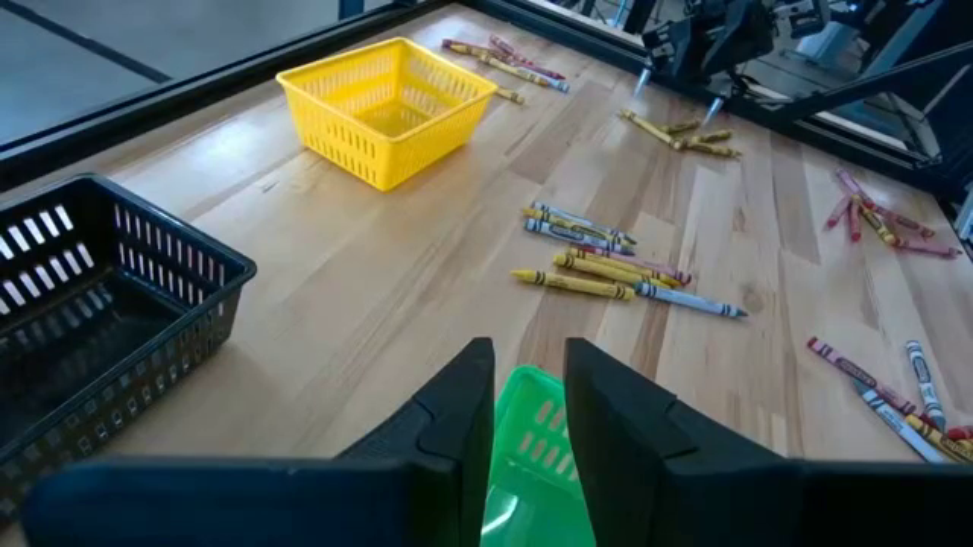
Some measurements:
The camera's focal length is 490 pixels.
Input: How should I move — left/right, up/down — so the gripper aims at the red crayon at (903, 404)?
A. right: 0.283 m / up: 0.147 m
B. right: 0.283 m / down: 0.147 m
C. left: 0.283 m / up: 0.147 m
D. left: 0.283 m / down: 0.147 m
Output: B
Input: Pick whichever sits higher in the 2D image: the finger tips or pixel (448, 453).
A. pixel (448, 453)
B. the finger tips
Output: B
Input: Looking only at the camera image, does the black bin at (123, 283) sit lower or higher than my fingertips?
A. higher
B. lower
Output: A
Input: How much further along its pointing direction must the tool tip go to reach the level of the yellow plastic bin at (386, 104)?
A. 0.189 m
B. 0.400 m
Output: B
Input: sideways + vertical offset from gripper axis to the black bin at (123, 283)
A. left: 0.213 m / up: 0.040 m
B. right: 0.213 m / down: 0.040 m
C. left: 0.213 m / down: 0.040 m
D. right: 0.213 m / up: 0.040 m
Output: C
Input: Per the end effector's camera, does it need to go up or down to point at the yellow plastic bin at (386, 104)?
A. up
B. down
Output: A
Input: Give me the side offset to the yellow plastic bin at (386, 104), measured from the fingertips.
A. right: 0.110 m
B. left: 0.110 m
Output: B
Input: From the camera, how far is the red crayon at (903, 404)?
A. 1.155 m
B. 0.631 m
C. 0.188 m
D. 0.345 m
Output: D
